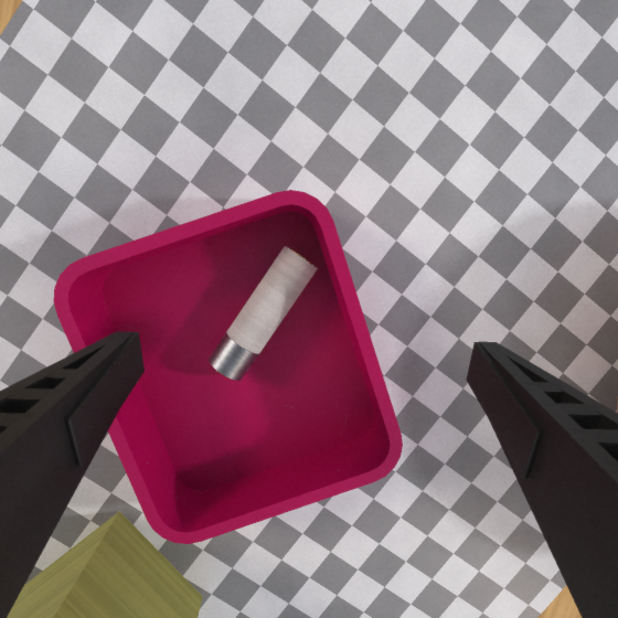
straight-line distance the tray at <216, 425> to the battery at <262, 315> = 5 cm.
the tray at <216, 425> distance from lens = 17 cm.
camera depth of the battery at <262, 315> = 15 cm.
